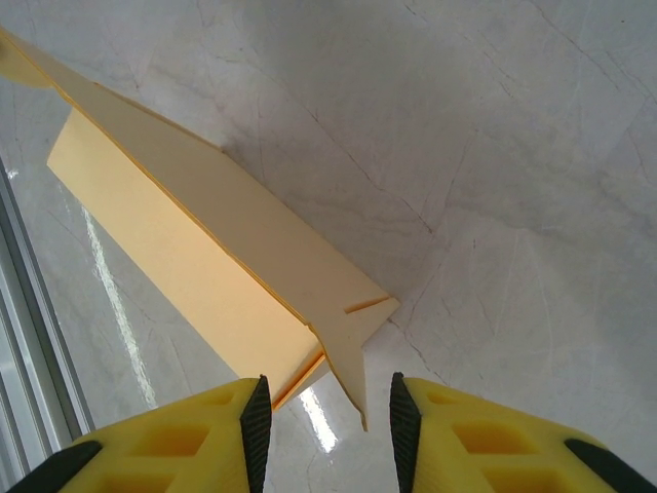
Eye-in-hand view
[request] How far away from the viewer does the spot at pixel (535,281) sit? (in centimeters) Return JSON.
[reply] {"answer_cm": 20.0}
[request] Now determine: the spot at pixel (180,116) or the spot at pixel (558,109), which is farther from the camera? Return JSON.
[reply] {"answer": "spot at pixel (180,116)"}
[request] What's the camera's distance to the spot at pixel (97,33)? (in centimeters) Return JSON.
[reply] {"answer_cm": 31.1}
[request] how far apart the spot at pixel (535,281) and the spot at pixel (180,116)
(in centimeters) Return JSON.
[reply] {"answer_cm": 24.6}
